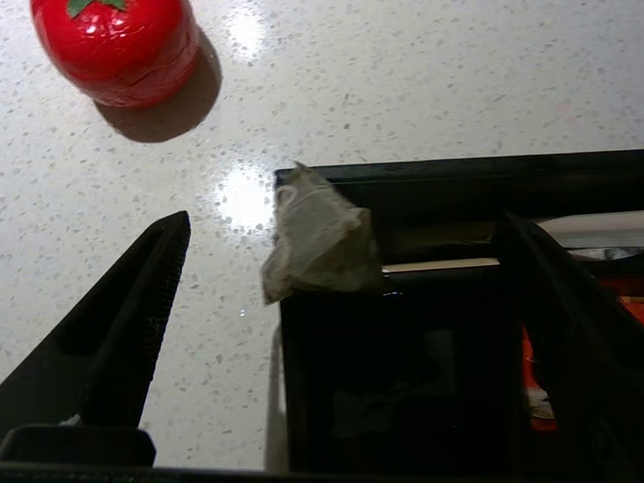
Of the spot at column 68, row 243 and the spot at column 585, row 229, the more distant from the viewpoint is the spot at column 68, row 243.
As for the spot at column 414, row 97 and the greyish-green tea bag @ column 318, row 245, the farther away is the spot at column 414, row 97.
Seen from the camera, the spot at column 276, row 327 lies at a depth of 23 cm.
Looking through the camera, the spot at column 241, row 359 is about 23 cm away.
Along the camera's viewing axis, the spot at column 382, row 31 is 25 cm out.
